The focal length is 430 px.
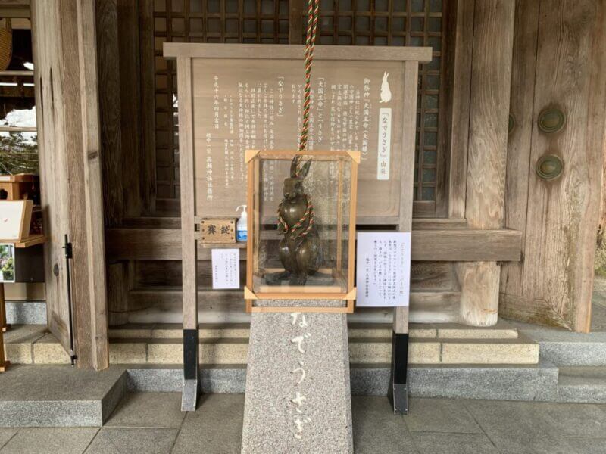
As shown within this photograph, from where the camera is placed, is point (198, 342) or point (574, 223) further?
point (574, 223)

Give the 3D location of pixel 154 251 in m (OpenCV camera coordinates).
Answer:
(-1.38, 0.23, 4.00)

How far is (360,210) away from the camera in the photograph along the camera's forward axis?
3.37 meters

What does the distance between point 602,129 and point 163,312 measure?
465cm

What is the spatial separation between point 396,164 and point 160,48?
253cm

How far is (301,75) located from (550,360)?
3.54 metres

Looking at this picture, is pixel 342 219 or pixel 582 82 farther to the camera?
pixel 582 82

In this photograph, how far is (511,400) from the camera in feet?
12.4

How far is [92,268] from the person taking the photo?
3.54 meters

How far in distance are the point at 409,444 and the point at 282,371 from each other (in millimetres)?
1167

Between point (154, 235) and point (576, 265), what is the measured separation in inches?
165

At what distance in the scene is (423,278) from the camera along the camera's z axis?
14.3ft

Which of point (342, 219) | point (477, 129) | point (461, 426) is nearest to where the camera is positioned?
point (342, 219)

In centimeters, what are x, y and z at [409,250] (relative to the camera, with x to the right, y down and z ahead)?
(84, 19, 340)

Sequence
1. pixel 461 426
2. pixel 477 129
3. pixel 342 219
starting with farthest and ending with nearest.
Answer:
pixel 477 129, pixel 461 426, pixel 342 219

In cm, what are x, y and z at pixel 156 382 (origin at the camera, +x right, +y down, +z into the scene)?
(-129, 137, 381)

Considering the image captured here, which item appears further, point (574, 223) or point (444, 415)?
point (574, 223)

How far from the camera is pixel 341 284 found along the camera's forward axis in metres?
2.75

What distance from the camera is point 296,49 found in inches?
127

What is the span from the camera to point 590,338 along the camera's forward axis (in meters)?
4.30

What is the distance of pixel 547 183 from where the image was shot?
4.55 metres

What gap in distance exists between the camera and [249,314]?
423 cm

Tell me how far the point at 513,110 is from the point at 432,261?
191 cm
